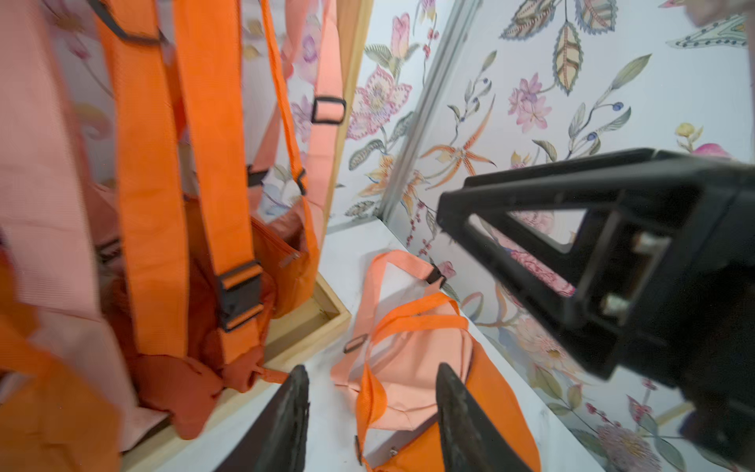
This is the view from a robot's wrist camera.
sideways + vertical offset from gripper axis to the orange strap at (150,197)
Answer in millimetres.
Left: 148 millimetres; up: 27 millimetres
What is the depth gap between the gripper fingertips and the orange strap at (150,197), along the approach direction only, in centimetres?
~10.4 centimetres
